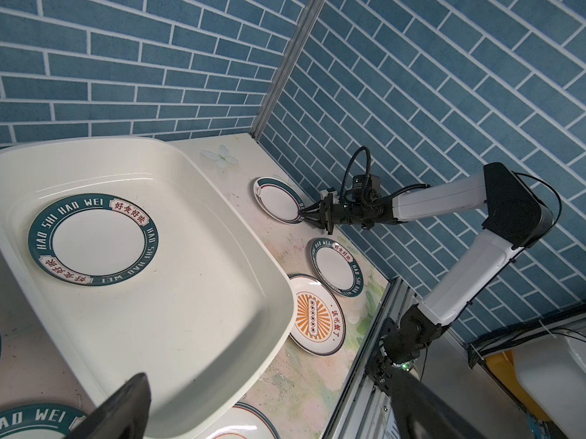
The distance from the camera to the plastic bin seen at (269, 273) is 0.48m.
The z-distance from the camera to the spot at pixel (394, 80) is 0.74m.
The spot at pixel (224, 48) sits 0.64m from the camera.
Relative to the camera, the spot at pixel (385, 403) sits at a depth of 0.52m.
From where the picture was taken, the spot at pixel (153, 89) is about 0.56m away.
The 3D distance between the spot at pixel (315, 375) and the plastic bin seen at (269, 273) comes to 0.21m.
